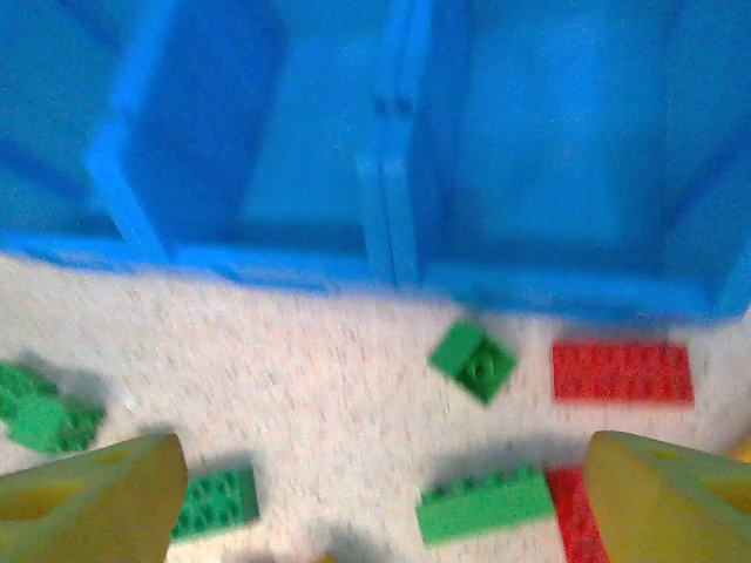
In the wrist image, what vertical offset does the long green brick at [484, 507] have from the end effector's pointing axis?
down by 12.0 cm
Which way must you shift to be aligned with the long green brick at [484, 507]: left or right?
right
How much do the fingers need to go left or right to get in line with the small green brick at [472, 359]?
right by 4.9 cm
Which side of the fingers is the red brick at [622, 372] on, and how far over?
right by 12.3 cm
Forward distance along the approach axis, fingertips to the red brick at [622, 372]?
around 12.1 cm
